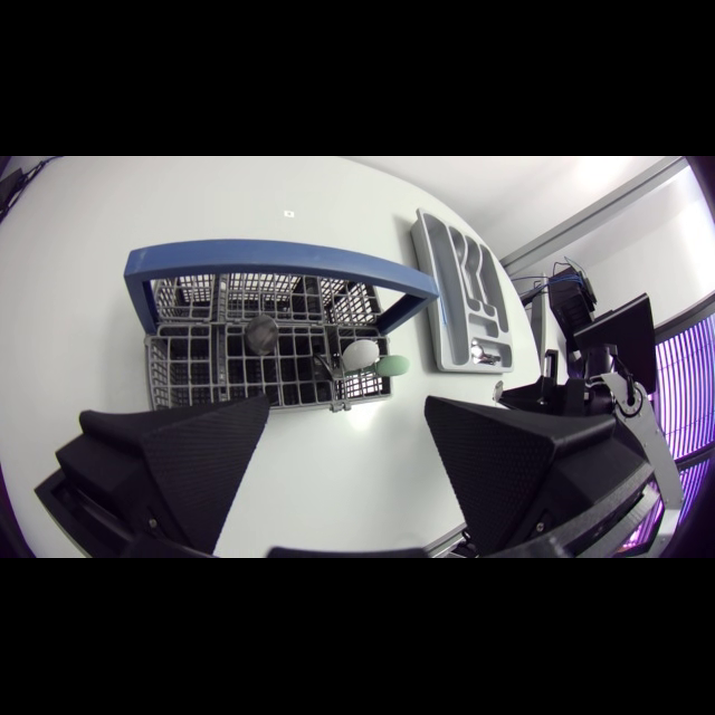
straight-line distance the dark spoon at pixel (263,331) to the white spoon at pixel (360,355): 3.2 in
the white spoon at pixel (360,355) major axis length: 1.3 in
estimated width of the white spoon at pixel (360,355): 0.9 in
